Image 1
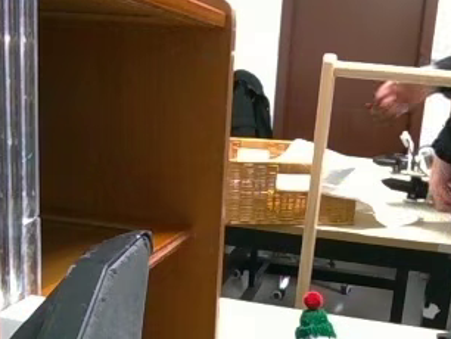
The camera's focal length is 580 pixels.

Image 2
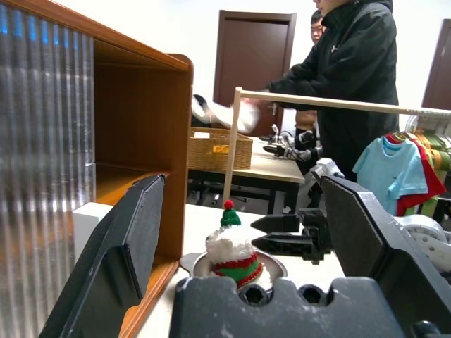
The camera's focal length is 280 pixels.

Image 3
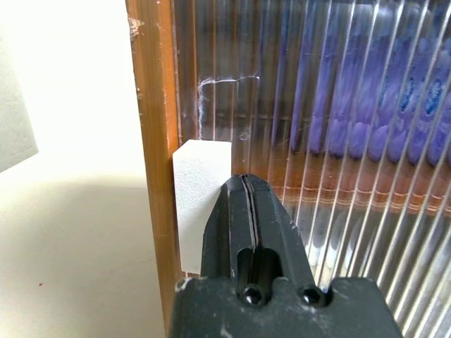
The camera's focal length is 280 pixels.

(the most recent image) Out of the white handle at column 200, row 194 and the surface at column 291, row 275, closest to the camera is the surface at column 291, row 275.
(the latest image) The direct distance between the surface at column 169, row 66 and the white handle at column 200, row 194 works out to 46 millimeters.
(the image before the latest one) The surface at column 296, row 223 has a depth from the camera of 387 millimeters.
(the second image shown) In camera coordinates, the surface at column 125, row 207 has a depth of 81 millimeters.
